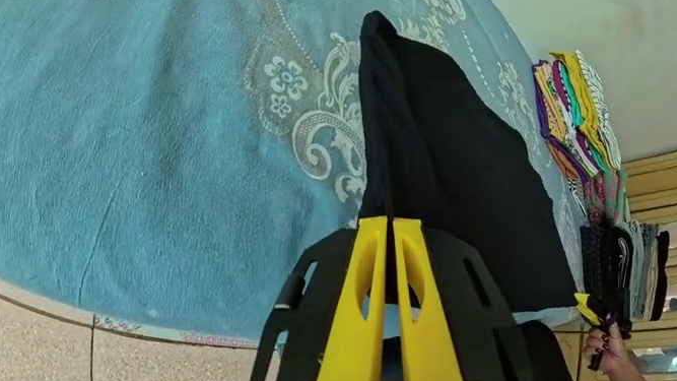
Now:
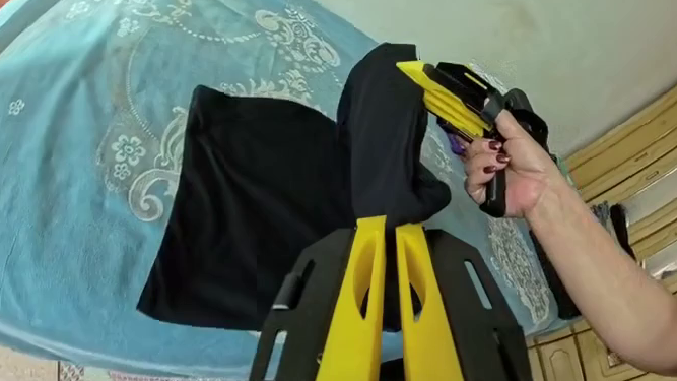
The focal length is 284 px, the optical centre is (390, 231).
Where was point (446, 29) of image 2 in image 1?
[559, 9]
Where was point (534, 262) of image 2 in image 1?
[577, 258]
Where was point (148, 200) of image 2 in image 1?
[316, 151]
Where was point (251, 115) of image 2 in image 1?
[411, 65]
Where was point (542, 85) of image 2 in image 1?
[630, 89]
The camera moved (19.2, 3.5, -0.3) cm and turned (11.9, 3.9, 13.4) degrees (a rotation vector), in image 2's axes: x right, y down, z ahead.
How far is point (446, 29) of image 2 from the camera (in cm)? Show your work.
In image 1: (559, 9)
Lens distortion: too large to triangulate
Estimated depth ≈ 111.7 cm
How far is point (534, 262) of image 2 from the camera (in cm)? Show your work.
In image 1: (577, 258)
Lens distortion: too large to triangulate
Estimated depth ≈ 119.7 cm
